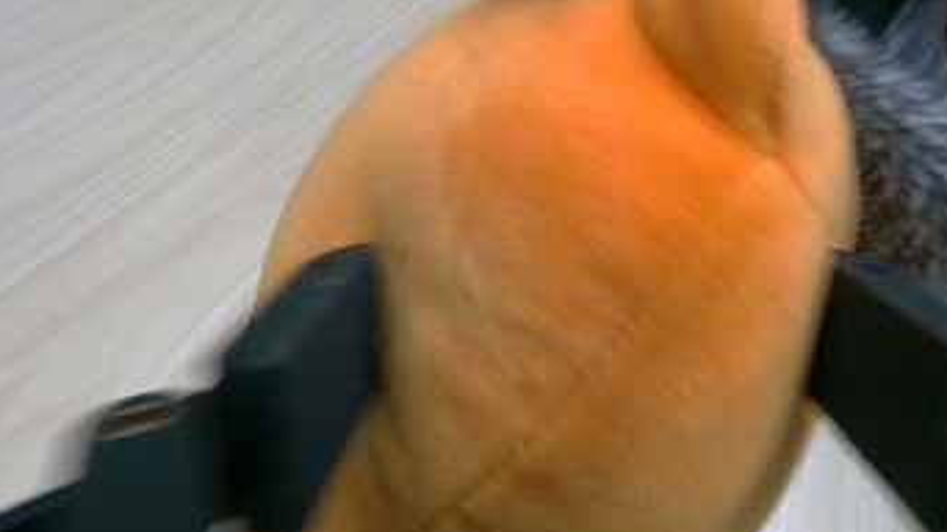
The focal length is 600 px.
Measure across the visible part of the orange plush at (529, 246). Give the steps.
True size ≈ 8.3 cm
Endpoints: (272, 246), (829, 246)
Apparent size = 829 − 272 = 557 px
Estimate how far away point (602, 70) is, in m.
0.08
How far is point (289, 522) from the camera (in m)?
0.07
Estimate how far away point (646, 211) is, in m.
0.08
